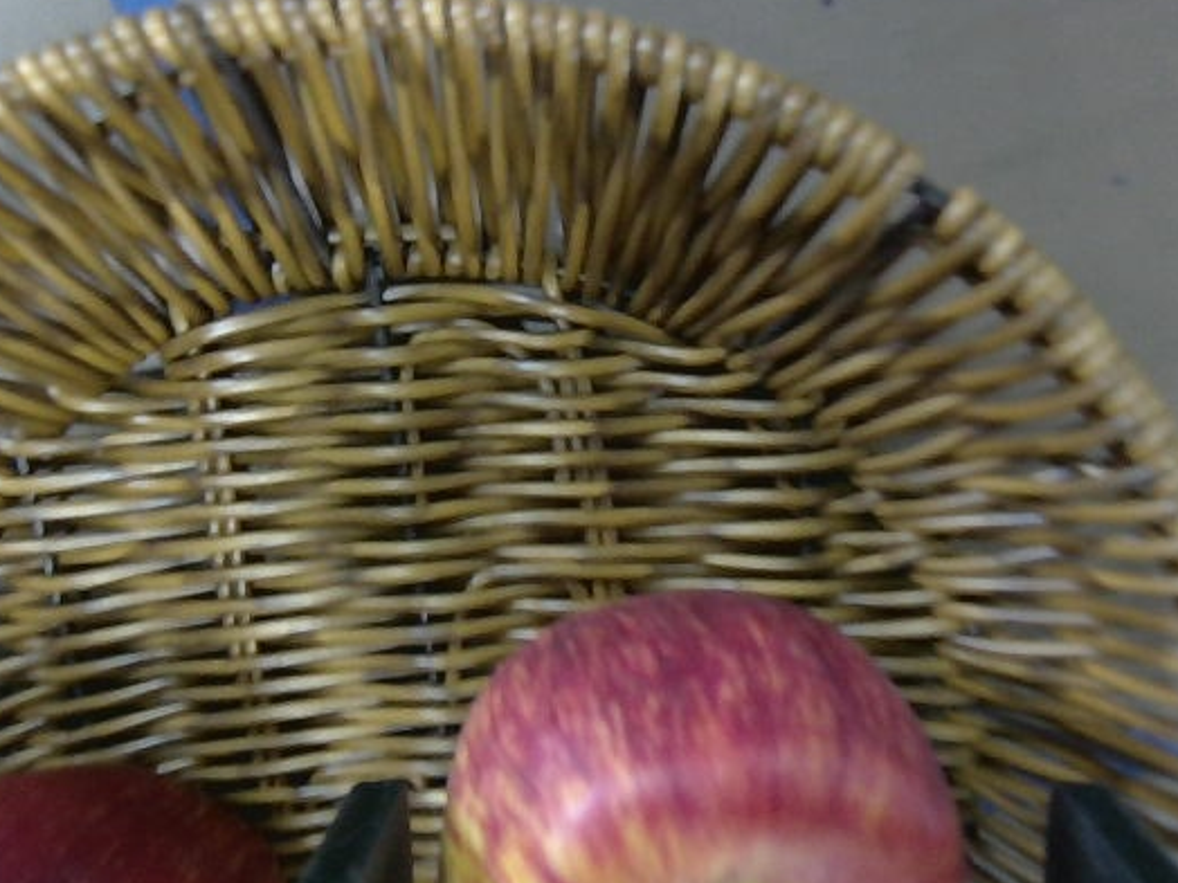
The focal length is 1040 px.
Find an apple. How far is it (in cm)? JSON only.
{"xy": [700, 816], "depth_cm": 11.1}
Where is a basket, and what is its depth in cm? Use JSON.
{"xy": [356, 333], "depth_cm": 15.4}
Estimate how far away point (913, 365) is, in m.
0.150
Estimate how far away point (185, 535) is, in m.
0.162
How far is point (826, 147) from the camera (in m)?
0.129
